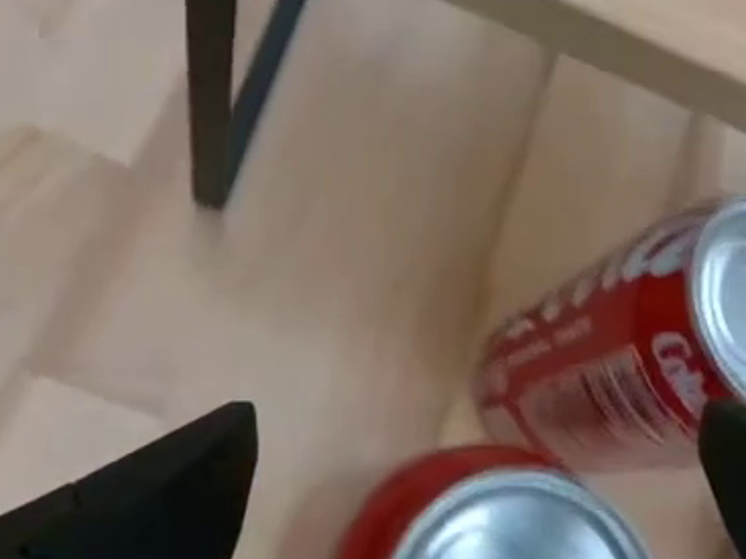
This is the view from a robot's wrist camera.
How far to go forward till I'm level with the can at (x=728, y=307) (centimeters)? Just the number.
3.2

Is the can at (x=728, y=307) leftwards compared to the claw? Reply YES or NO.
NO

